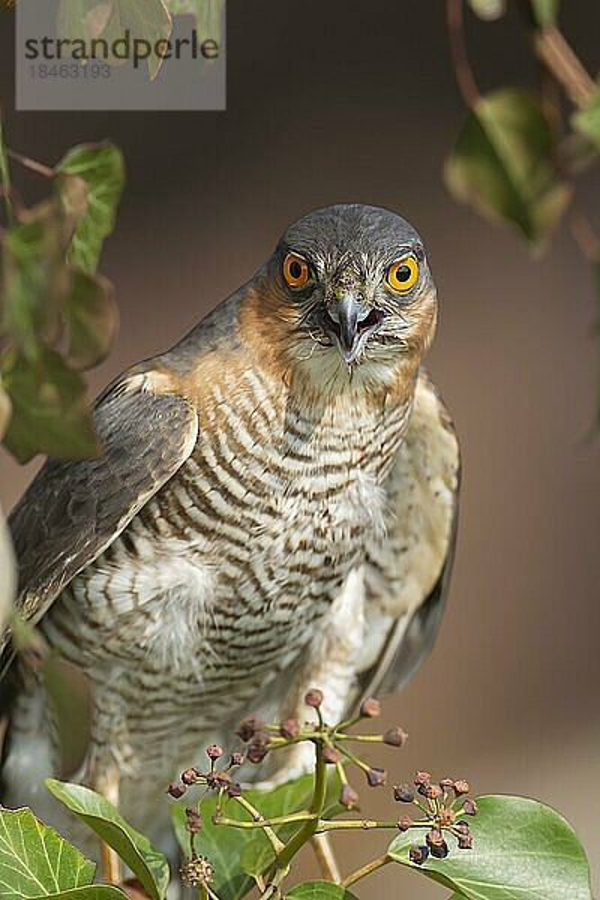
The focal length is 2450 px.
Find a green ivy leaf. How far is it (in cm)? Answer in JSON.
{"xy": [509, 164], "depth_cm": 57.3}
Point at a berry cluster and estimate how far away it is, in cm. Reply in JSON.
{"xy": [311, 821], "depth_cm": 73.8}
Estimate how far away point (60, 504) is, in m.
1.04
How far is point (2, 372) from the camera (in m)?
0.62
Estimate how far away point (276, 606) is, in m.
1.08
